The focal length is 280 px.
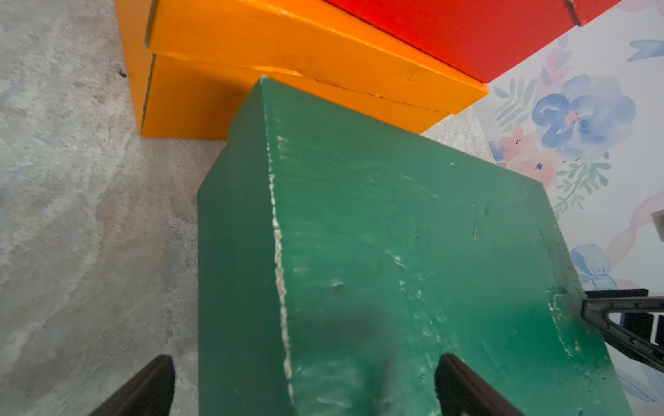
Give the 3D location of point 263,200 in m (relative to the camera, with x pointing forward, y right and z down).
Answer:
(0.106, -0.028, -0.003)

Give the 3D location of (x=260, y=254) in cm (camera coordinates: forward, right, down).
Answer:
(10.4, -2.8, 1.7)

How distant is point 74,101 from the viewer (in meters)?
0.161

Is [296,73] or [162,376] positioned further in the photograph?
[296,73]

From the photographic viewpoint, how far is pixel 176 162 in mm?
190

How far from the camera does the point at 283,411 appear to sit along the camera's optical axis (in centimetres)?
8.5

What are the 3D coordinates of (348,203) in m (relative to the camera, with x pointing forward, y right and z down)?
(0.125, 0.007, -0.002)

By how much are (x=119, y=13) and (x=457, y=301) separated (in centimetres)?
27.9

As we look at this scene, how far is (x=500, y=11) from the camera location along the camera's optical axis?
0.213 metres

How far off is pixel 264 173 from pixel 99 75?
0.542ft

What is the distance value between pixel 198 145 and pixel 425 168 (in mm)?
165

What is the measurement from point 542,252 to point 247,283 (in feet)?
0.879

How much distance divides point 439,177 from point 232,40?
0.143 metres

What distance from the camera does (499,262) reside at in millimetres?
202

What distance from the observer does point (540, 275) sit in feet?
0.800

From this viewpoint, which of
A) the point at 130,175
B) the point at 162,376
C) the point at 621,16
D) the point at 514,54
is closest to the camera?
the point at 162,376

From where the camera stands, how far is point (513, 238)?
9.08 inches

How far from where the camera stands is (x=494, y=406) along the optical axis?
2.85 inches

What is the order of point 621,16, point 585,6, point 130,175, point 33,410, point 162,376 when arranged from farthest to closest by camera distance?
point 621,16 > point 585,6 > point 130,175 > point 33,410 > point 162,376

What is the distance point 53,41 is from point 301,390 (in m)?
0.244

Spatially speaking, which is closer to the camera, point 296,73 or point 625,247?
point 296,73

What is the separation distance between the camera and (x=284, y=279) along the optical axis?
0.094m

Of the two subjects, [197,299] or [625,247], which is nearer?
[197,299]
